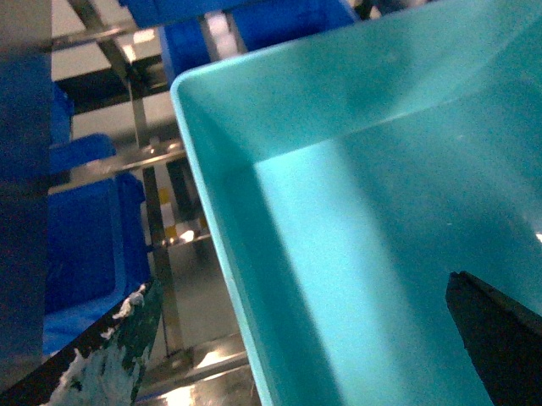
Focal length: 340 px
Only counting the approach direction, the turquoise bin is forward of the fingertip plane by 20 cm.
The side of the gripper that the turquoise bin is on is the right.
